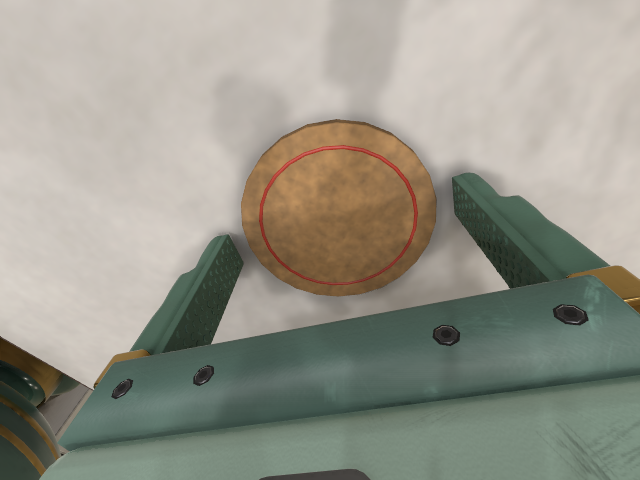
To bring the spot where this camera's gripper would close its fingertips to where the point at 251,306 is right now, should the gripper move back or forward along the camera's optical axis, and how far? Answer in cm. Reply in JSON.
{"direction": "forward", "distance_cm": 3.9}

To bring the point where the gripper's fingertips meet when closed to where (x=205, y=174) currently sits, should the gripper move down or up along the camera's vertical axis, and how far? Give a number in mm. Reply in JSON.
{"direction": "up", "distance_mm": 23}

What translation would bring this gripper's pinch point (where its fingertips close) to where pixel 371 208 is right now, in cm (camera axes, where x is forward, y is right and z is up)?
(-0.8, 1.6, 0.7)

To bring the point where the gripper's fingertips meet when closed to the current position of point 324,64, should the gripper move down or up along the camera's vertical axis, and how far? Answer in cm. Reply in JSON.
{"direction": "up", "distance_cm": 6.1}

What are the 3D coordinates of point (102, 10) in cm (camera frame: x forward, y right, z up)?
(11.3, -8.1, 8.5)

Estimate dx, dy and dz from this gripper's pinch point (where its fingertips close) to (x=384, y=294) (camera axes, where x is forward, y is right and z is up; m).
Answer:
(0.030, 0.030, -0.041)

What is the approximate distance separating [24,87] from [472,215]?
0.630 ft

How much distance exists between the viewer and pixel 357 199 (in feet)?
0.467

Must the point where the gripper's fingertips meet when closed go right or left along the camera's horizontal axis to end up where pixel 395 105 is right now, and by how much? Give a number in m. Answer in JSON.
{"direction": "right", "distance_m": 0.023}

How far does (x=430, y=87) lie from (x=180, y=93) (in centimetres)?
10.3

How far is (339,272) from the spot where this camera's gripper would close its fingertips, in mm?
29

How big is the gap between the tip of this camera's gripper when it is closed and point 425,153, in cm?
5.2

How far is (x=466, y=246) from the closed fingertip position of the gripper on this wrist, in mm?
71

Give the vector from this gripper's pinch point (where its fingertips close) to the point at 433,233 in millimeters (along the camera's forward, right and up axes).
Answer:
(7, 51, -5)

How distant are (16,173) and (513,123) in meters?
0.232

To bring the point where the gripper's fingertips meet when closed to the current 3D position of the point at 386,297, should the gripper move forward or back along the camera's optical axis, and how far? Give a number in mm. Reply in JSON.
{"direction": "forward", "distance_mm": 31}

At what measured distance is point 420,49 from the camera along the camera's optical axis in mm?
116

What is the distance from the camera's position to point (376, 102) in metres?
0.126

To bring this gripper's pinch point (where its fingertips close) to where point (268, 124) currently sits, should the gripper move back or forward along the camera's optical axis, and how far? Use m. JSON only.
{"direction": "back", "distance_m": 0.020}

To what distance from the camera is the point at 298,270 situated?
0.544 ft
